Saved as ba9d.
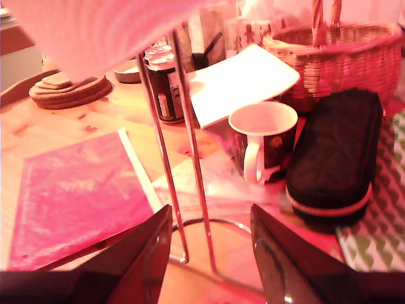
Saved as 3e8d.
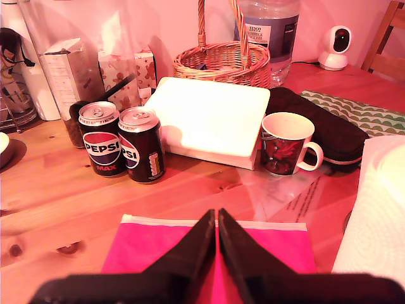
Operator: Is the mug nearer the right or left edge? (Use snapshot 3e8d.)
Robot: right
